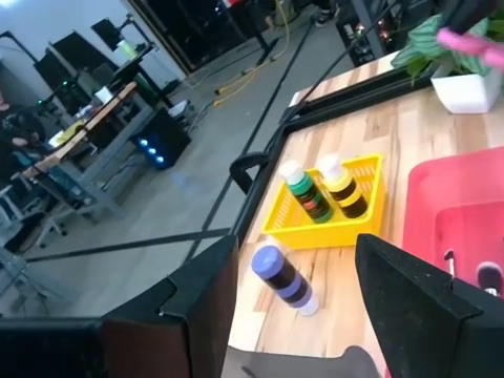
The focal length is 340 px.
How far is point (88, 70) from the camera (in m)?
3.73
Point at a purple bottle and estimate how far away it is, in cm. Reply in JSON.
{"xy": [274, 269], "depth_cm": 34.0}
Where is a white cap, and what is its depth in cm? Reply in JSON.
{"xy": [291, 169], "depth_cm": 44.2}
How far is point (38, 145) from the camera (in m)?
3.38
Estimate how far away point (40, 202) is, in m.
4.10
